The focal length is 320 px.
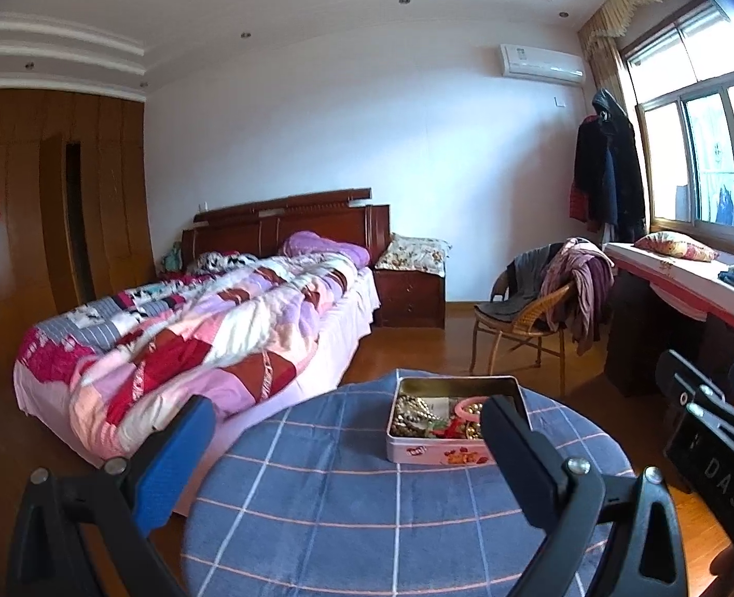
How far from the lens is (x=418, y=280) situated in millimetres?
2218

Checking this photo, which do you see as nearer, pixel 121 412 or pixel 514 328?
pixel 121 412

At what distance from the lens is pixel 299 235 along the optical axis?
2.322 metres

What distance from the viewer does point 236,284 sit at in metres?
1.485

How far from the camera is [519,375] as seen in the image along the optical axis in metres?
1.561

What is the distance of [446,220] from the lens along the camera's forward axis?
7.972ft

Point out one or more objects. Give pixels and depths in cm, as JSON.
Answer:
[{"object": "pink open tin", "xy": [438, 453], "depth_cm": 36.5}, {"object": "patchwork quilt", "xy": [189, 338], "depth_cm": 90.1}, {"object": "blue checked cloth", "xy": [355, 525], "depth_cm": 28.5}]

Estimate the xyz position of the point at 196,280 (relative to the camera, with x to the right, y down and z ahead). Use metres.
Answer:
(-1.122, -0.125, 1.889)

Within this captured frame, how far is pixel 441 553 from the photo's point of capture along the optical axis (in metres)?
0.239

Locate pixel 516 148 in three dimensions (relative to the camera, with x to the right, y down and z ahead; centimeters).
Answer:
(122.9, -121.5, 216.9)

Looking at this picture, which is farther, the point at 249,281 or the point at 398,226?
the point at 398,226

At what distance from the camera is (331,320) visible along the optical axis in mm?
1363

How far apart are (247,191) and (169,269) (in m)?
1.107

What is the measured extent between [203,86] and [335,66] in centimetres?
145.9

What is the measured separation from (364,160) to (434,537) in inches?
100.91

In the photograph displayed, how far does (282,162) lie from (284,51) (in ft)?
3.854

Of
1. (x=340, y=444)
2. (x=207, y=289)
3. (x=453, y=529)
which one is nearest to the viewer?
(x=453, y=529)

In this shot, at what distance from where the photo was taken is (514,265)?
154.8 centimetres
